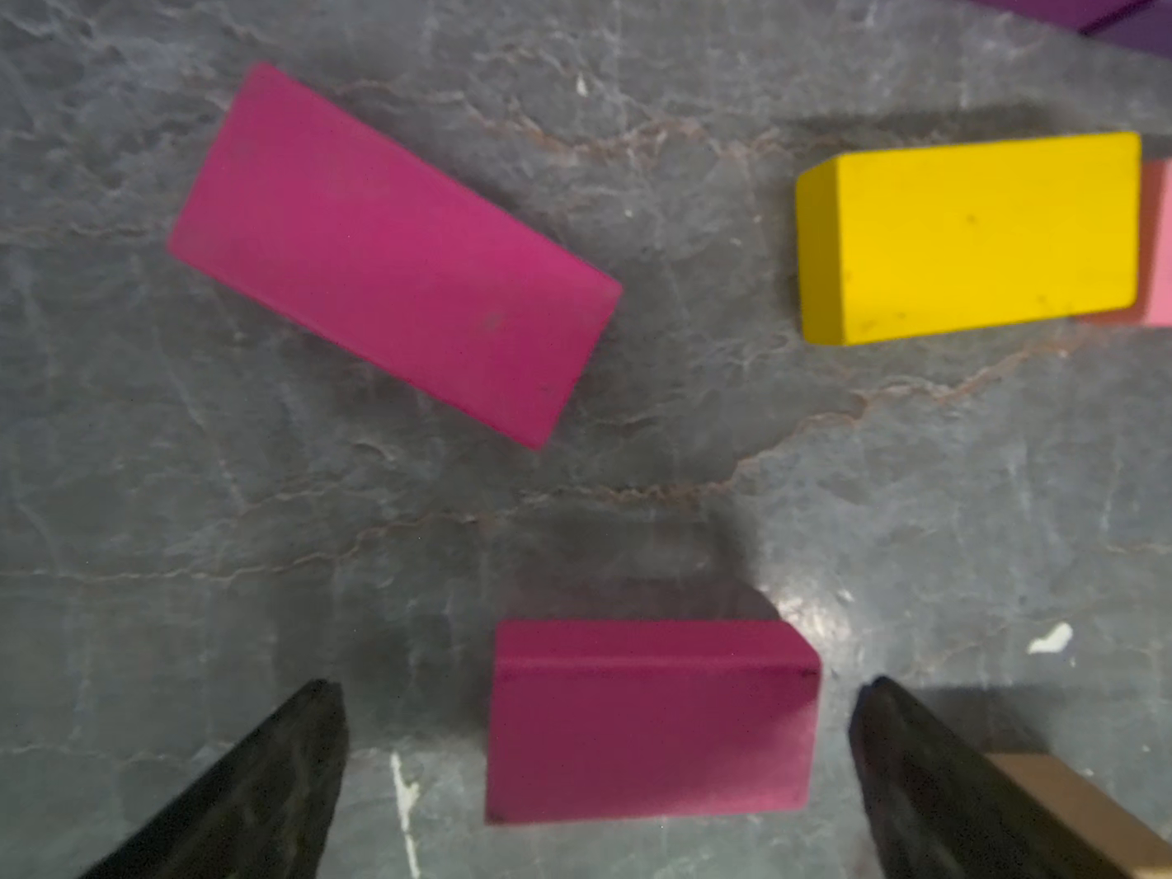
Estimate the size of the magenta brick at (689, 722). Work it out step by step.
Real size ≈ 5.9 cm
Endpoints: (490, 722), (816, 722)
Size in pixels = 816 - 490 = 326 px
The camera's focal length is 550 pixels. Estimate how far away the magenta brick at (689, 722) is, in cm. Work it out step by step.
Depth = focal length · real size / size in pixels = 550 · 5.9 / 326 = 10.0 cm
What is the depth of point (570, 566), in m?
0.11
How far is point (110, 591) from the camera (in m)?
0.10
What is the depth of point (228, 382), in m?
0.09
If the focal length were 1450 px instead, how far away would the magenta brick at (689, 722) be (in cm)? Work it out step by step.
Depth = focal length · real size / size in pixels = 1450 · 5.9 / 326 = 26.2 cm
